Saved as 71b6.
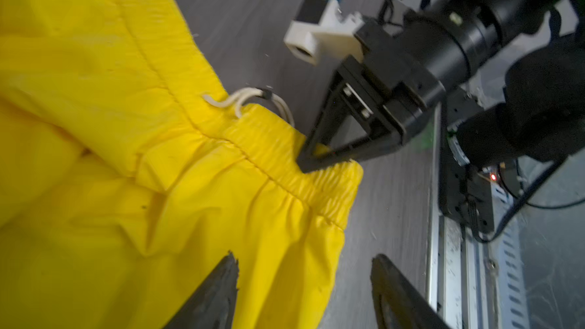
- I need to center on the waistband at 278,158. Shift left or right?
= left
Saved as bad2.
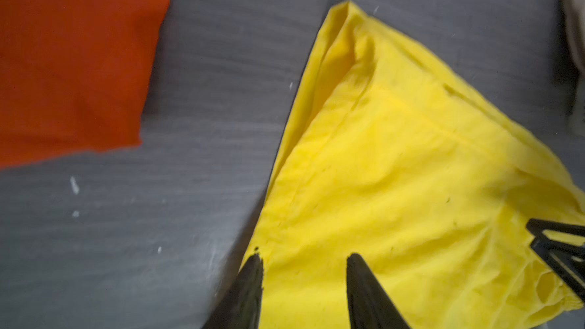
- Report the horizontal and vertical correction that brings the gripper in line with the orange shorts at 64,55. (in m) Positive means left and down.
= [+0.107, -0.076]
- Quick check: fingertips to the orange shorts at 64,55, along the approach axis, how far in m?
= 0.047
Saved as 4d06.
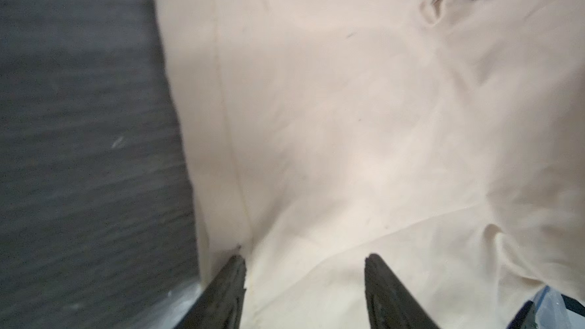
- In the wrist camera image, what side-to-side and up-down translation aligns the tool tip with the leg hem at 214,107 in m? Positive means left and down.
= [+0.037, -0.058]
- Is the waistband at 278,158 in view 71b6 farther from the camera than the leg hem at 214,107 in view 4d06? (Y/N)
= Y
